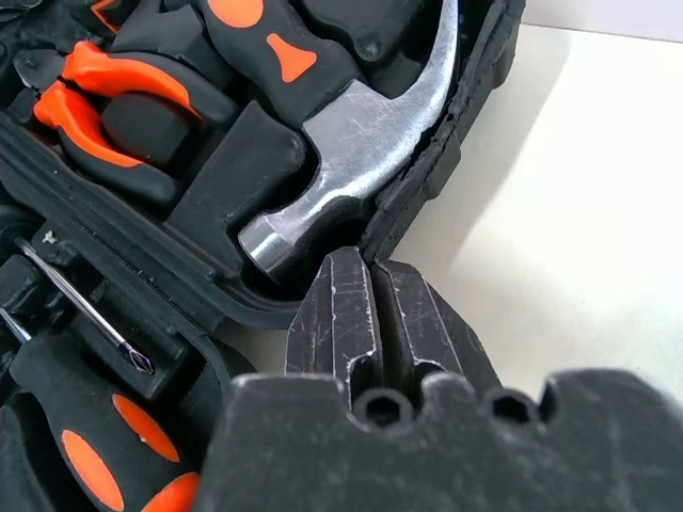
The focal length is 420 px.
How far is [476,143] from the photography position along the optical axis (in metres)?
0.142

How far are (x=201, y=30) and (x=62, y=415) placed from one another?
5.33 inches

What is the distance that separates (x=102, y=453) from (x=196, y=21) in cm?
14.6

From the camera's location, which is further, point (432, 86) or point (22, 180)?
point (22, 180)

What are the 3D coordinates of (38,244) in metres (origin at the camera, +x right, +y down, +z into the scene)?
(-0.108, -0.002, 0.149)

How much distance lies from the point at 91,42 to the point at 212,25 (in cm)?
7.1

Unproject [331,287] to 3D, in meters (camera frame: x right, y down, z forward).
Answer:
(-0.002, 0.007, 0.078)

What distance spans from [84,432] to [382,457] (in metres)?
0.109

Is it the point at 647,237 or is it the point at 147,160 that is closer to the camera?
the point at 647,237

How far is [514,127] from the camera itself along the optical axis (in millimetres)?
140

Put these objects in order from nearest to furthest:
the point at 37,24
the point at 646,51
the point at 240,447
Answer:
the point at 240,447, the point at 646,51, the point at 37,24

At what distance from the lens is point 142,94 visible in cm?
15.6

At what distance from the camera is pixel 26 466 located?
12.6 cm

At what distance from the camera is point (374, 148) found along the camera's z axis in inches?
4.69

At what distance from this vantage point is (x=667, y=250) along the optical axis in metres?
0.115

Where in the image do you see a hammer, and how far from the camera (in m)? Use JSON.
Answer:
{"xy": [364, 139], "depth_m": 0.121}

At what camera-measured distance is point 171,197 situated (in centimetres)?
13.7

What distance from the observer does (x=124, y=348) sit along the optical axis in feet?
0.408
